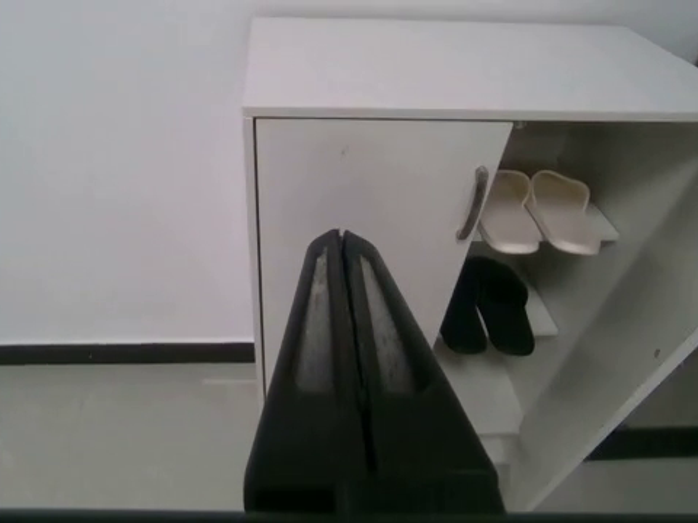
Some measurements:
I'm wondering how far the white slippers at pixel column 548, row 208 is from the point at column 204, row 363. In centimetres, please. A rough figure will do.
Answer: The distance is about 75 cm.
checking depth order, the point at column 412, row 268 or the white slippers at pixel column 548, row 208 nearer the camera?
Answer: I'd say the point at column 412, row 268.
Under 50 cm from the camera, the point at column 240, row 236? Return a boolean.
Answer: false
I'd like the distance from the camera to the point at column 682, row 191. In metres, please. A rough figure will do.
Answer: 0.55 m, roughly.
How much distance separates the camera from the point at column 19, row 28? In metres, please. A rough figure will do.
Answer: 0.55 m or so.
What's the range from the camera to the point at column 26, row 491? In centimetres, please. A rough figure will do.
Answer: The camera is 81 cm from the point at column 26, row 491.
